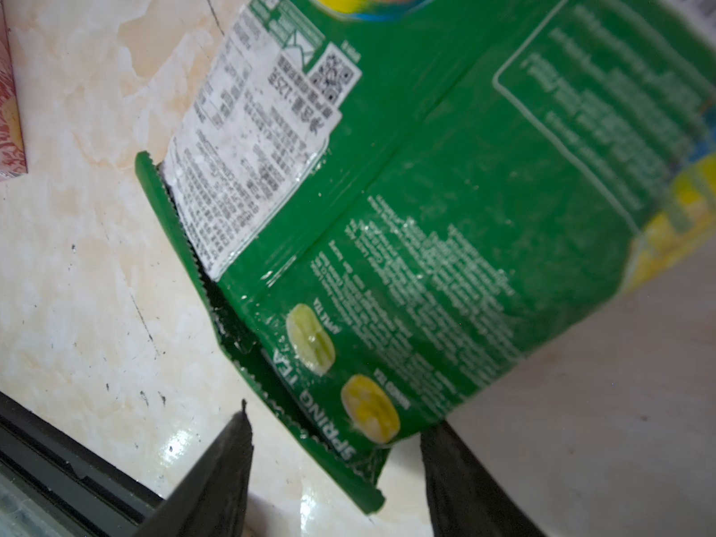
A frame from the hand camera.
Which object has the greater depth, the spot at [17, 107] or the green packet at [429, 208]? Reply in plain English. Between the green packet at [429, 208] and the spot at [17, 107], the one that lies farther from the camera is the spot at [17, 107].
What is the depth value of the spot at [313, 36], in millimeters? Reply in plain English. The z-distance from the camera to the spot at [313, 36] is 73 mm.
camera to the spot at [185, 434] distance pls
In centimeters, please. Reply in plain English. The range from the camera to the spot at [185, 434] is 14.9 cm.
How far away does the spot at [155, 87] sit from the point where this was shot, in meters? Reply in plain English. The spot at [155, 87] has a depth from the camera of 0.126 m.
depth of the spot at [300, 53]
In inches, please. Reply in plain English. The camera sees the spot at [300, 53] at a depth of 3.0 in.
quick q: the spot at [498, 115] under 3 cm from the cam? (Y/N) N
